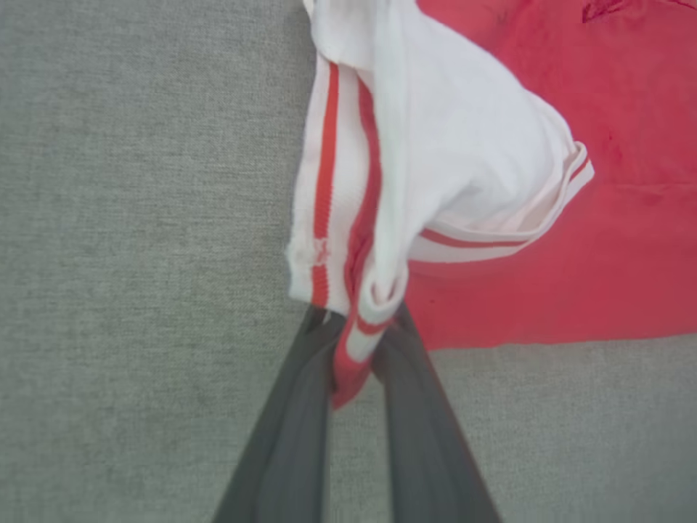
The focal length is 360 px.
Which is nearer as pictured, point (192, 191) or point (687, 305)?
point (192, 191)

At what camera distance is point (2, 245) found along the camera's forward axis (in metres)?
0.138

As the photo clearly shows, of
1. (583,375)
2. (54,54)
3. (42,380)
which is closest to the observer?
(42,380)

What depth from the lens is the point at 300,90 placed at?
0.557 feet

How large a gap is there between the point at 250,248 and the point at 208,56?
3.70 inches

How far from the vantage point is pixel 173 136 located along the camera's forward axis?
156 mm

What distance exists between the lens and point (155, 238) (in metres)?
0.147

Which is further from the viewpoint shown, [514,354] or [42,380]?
[514,354]

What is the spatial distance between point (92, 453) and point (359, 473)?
10.1 centimetres

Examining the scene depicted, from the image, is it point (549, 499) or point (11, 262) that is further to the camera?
point (549, 499)

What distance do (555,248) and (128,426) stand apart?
19.7 cm

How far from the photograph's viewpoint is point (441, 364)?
163 millimetres

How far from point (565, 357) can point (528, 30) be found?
186mm

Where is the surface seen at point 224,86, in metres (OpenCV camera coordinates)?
(-0.057, -0.081, 0.164)

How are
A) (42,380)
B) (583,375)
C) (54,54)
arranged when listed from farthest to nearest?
(583,375) → (54,54) → (42,380)

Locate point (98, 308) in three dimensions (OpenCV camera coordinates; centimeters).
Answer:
(-9.4, 1.8, 14.0)

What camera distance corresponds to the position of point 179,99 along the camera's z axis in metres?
0.159

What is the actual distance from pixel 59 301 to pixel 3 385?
34 mm

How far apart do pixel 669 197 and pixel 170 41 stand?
0.277 meters

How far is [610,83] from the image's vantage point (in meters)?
0.203

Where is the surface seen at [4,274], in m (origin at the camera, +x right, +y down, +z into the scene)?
(-0.128, 0.005, 0.136)

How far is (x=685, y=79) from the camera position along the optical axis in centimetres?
22.0

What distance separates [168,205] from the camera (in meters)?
0.150
